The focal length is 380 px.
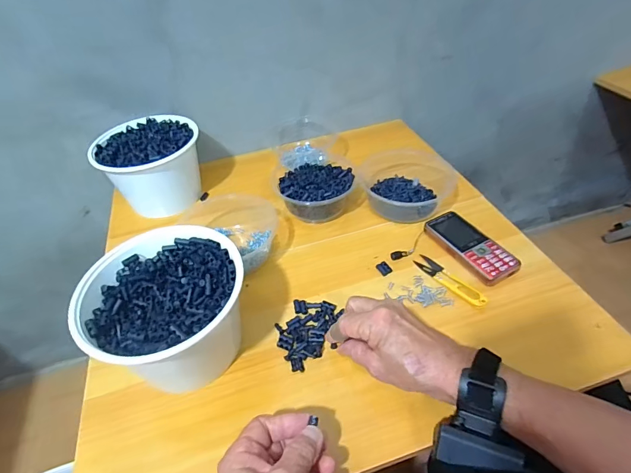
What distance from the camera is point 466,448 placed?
33.2 cm

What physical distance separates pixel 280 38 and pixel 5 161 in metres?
0.520

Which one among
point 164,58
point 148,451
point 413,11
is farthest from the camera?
point 413,11

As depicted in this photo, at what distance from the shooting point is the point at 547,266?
1.665 ft

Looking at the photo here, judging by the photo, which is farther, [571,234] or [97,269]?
[571,234]

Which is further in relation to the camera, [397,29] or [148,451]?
[397,29]

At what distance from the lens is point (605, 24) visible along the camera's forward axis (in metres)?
0.818

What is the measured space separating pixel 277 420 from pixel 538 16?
885 millimetres

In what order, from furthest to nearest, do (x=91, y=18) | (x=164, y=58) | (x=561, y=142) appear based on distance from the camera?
(x=561, y=142), (x=164, y=58), (x=91, y=18)

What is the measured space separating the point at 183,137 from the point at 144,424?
0.420 metres

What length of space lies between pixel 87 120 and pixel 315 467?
2.102 ft

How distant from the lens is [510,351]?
0.430 m

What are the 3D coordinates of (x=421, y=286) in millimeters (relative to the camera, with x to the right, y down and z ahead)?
(138, 65, 498)

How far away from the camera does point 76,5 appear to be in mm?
532

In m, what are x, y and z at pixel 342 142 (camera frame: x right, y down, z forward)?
(0.055, -0.192, 0.771)

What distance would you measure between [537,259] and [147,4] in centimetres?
66.1

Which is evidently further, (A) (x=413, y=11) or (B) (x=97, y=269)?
(A) (x=413, y=11)

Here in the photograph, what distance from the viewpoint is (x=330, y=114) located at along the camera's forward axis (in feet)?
2.544

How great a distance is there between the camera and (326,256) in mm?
555

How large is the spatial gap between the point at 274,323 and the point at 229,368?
0.073 metres

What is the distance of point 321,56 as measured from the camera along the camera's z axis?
689mm

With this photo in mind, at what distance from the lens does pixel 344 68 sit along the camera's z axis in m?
0.717

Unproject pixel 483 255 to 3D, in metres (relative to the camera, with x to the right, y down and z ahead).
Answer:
(0.222, 0.025, 0.509)
